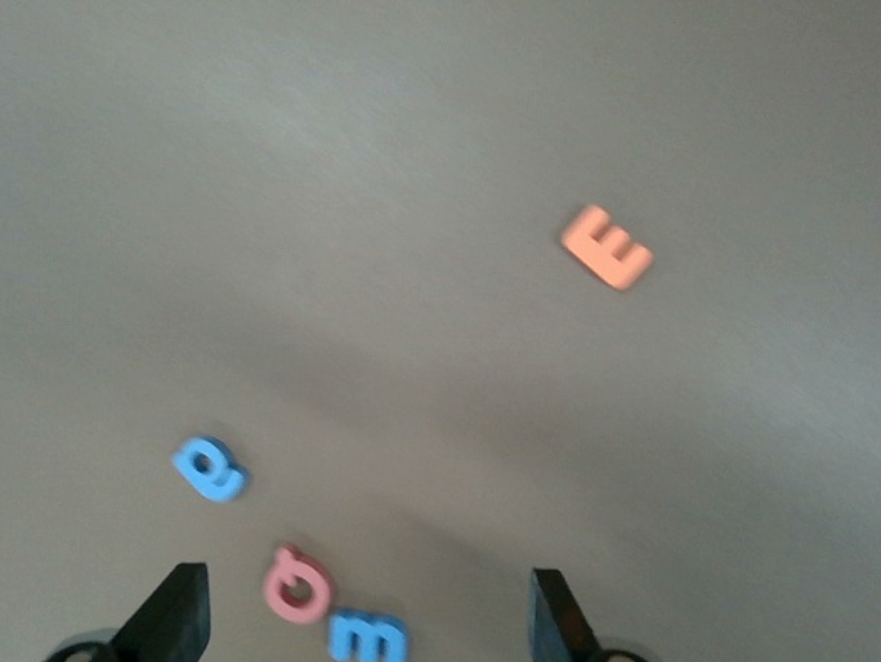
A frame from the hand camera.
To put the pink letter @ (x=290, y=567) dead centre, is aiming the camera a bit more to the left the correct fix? yes
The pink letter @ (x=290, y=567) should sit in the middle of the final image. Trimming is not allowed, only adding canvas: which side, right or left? left
